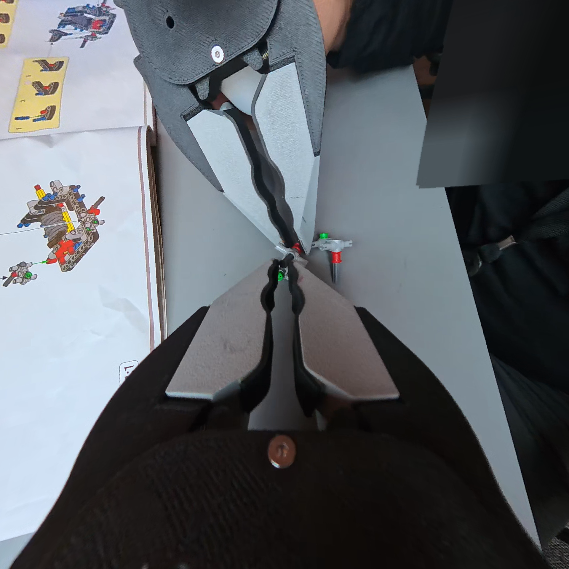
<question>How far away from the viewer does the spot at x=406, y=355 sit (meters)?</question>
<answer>The depth is 0.075 meters.</answer>
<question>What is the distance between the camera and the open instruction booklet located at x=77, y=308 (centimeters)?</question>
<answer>15.6 centimeters.</answer>
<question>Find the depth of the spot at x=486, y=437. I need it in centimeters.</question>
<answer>14.6 centimeters from the camera.</answer>
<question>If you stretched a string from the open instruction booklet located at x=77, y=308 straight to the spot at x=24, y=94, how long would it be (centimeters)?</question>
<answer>Somewhere around 22.3 centimeters.</answer>
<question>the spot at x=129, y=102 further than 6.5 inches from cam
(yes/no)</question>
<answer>Yes</answer>
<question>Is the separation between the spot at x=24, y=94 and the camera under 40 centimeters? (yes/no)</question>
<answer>Yes</answer>
